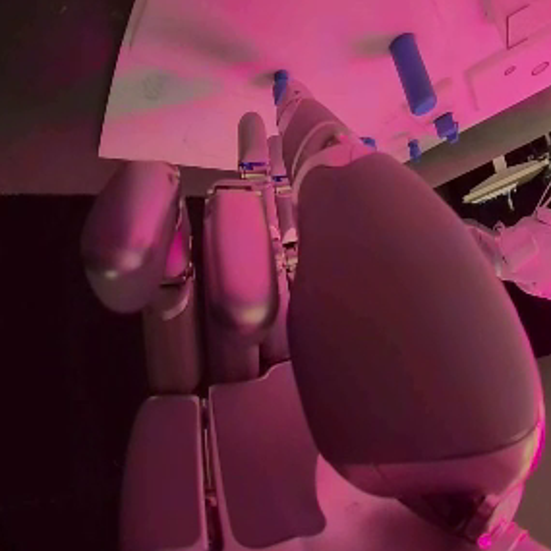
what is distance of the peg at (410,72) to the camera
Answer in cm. 10.6 centimetres
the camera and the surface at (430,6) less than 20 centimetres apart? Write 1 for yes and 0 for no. 1
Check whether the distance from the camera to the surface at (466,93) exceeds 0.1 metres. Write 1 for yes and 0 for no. 1
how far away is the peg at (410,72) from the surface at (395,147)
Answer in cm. 20.5 centimetres
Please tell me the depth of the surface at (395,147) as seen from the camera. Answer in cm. 28.9 centimetres
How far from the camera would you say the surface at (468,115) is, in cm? 22.4 centimetres
